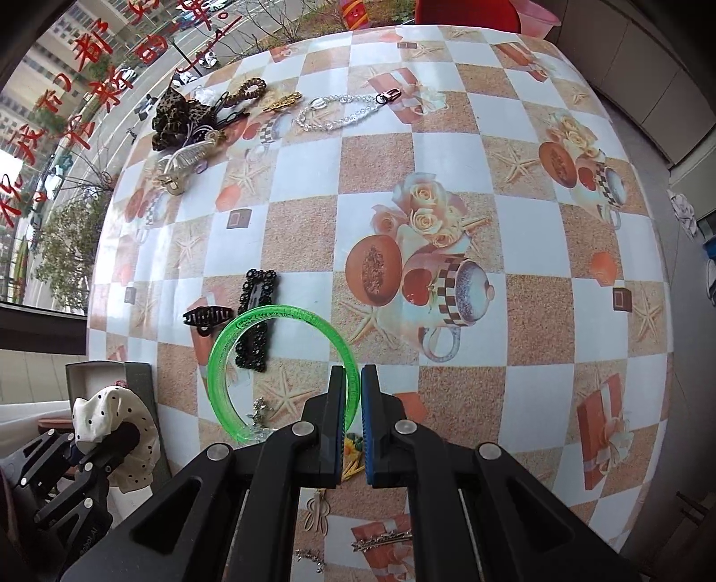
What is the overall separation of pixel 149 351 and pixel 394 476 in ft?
0.967

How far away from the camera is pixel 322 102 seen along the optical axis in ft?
0.771

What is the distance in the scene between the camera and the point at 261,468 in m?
0.052

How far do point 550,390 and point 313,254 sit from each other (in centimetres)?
21.3

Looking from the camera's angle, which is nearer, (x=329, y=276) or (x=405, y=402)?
(x=405, y=402)

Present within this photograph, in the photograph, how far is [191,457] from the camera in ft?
0.700

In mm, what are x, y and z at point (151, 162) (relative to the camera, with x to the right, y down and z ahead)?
(-296, -213, 288)

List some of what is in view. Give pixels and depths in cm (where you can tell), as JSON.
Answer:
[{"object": "silver clip", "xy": [381, 540], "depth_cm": 16.4}, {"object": "green bangle", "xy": [233, 340]}]

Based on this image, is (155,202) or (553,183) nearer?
(553,183)

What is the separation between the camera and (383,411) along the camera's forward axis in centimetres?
7.9

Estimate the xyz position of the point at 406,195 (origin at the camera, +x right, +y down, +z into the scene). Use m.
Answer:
(0.044, -0.088, 0.203)

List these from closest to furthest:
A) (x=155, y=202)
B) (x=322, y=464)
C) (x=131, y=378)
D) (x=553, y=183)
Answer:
(x=322, y=464) → (x=553, y=183) → (x=131, y=378) → (x=155, y=202)

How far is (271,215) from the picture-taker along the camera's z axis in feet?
0.743

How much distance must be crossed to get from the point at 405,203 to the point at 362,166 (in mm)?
53

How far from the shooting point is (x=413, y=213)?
7.88 inches

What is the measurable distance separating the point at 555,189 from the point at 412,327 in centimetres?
17.9

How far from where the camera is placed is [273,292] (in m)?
0.215

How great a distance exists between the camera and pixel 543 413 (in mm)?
157
